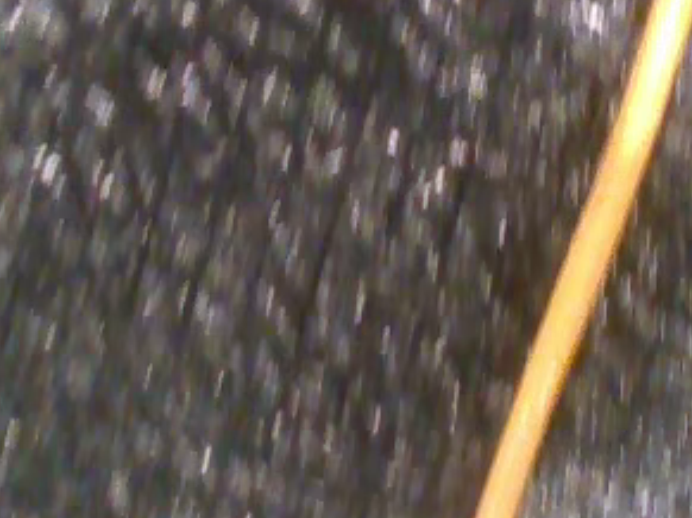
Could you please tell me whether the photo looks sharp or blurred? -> The photo looks blurred, with the light specks smeared into streaks.
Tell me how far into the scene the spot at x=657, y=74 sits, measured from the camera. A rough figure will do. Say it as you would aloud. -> Nine inches
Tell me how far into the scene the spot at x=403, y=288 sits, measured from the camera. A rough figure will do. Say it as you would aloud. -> Nine inches
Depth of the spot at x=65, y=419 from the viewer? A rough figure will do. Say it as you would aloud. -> Nine inches
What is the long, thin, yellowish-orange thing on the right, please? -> A slender, slightly curved strip, perhaps a cable or cord
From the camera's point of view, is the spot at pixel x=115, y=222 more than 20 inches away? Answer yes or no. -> No
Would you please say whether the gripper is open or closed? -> I can't tell, as no gripper can be clearly made out in the photo.
